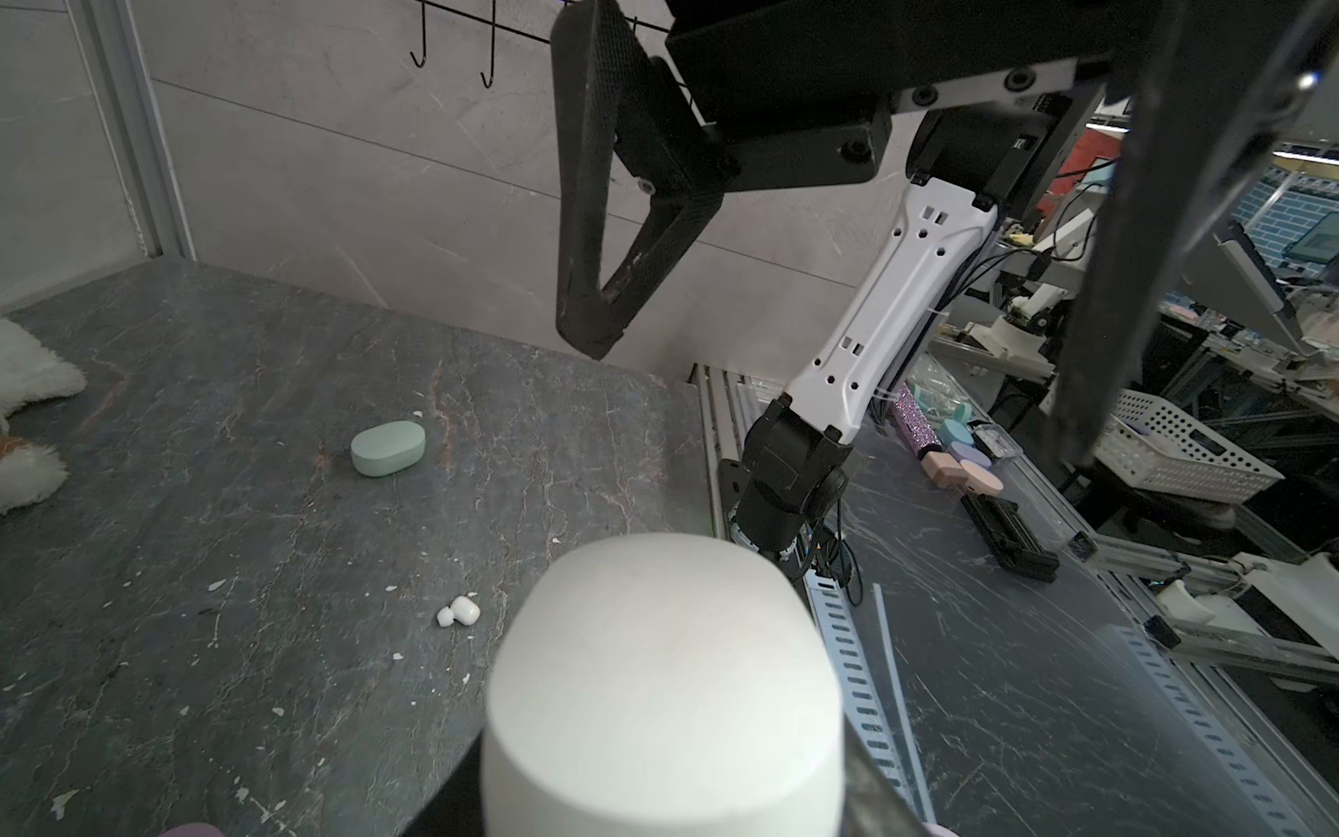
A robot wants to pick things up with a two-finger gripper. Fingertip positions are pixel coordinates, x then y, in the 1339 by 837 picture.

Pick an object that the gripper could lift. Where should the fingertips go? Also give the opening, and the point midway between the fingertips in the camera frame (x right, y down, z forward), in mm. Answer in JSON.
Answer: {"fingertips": [[450, 641], [467, 593]], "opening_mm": 35, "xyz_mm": [-153, 149, 340]}

